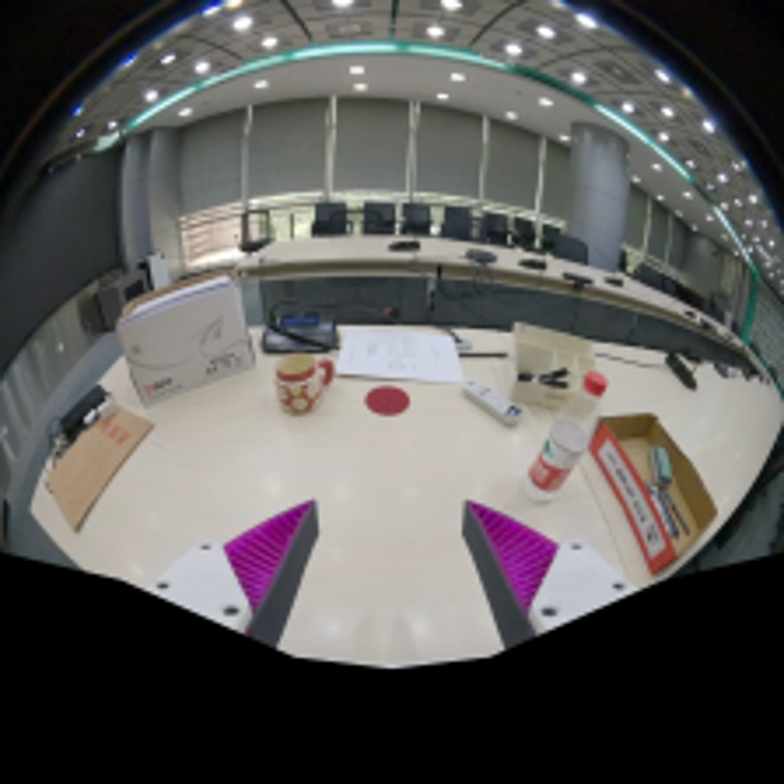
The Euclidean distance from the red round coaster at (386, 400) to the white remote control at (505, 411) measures 24.2 cm.
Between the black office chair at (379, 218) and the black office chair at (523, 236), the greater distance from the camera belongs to the black office chair at (523, 236).
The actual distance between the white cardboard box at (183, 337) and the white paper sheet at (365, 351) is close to 44.0 cm.
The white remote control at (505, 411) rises 2.6 cm from the table.
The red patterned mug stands 9.4 cm high.
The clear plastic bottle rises 22.4 cm from the table.
